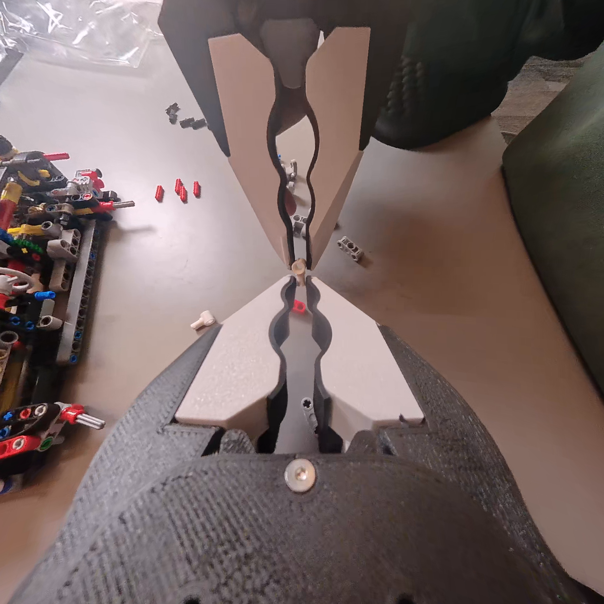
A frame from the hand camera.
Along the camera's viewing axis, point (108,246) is 20.8 cm out.
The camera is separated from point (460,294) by 19.4 cm.
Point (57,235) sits 18.7 cm from the camera.
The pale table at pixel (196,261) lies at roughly 20.4 cm from the camera.
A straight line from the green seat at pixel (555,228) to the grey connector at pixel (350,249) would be 15.0 cm long.
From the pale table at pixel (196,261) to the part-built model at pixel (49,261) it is 10.2 cm.
